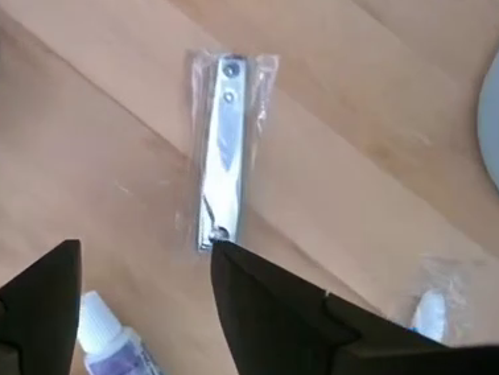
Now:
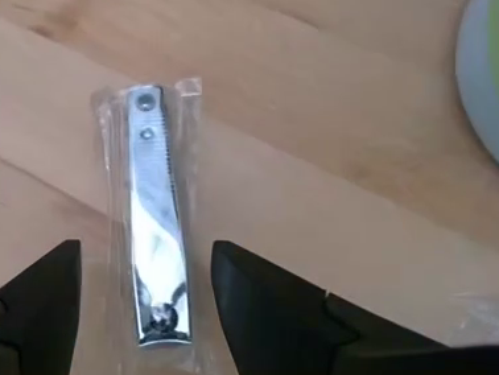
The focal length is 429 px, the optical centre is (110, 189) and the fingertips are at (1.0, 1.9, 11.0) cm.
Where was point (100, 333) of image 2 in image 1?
[168, 237]
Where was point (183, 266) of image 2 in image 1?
[237, 204]
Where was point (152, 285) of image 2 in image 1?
[213, 212]
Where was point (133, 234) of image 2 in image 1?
[206, 173]
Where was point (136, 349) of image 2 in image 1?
[195, 252]
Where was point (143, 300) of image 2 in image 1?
[205, 220]
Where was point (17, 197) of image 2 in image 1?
[115, 126]
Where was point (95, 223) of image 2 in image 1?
[174, 157]
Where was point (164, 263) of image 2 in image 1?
[224, 198]
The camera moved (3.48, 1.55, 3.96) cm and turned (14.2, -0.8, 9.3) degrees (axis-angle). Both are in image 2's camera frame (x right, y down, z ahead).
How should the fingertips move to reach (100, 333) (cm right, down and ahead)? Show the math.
Match in image 1: (168, 237)
Lens distortion: small
Corrected for the turn = (168, 237) rotated by (-14.2, 0.8, -9.3) degrees = (194, 338)
Disparity in x = 194 - 100 = 94 px
Pixels from centre = 194 - 110 = 84 px
Depth = (focal length * move right - pixels from centre * move ahead) / disparity = (429 * 3.48 - 84 * 3.96) / 94 = (1492.92 - 332.64) / 94 = 1160.28 / 94 = 12.3 cm
Right of the camera = (x - centre x) * depth / focal length = (100 - 110) * 12.3 / 429 = -0.3 cm
Down from the camera = (y - centre y) * depth / focal length = (333 - 189) * 12.3 / 429 = 4.1 cm
From the fingertips = (right, down, depth) - fingertips = (-0.3, 4.1, 12.3) - (1.0, 1.9, 11.0) = (-1.3, 2.2, 1.3) cm
Is that point where the fingertips would close? no
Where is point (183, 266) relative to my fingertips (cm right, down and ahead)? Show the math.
Match in image 1: (237, 204)
Lens distortion: small
Corrected for the turn = (237, 204) rotated by (-14.2, 0.8, -9.3) degrees = (258, 291)
Disparity in x = 258 - 183 = 75 px
Pixels from centre = 258 - 110 = 148 px
Depth = (focal length * move right - pixels from centre * move ahead) / disparity = (429 * 3.48 - 148 * 3.96) / 75 = (1492.92 - 586.08) / 75 = 906.84 / 75 = 12.1 cm
Right of the camera = (x - centre x) * depth / focal length = (183 - 110) * 12.1 / 429 = 2.1 cm
Down from the camera = (y - centre y) * depth / focal length = (266 - 189) * 12.1 / 429 = 2.2 cm
From the fingertips = (right, down, depth) - fingertips = (2.1, 2.2, 12.1) - (1.0, 1.9, 11.0) = (1.1, 0.3, 1.1) cm
Is that point where the fingertips would close? maybe
